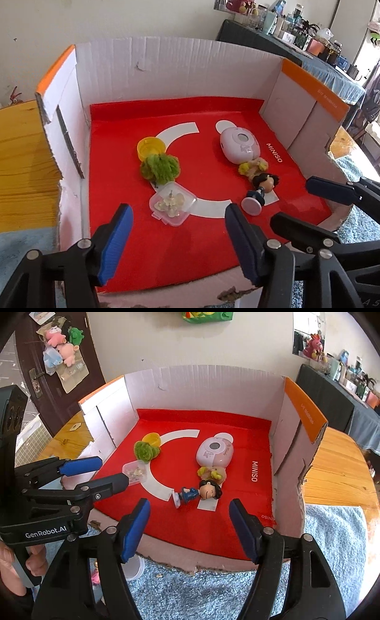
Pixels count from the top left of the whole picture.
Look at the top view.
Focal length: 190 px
(1) how far the yellow cap seen at (149, 146) from the dark-haired figurine seen at (262, 189)
Report lengths in cm. Just the number.
Solution: 12.3
(2) Give me the depth of the cardboard box seen at (178, 68). Report lengths in cm. Just the number.
Solution: 21.3
(3) camera to the spot at (306, 93) distance pls
Report lengths in cm. Just the number.
Solution: 20.9
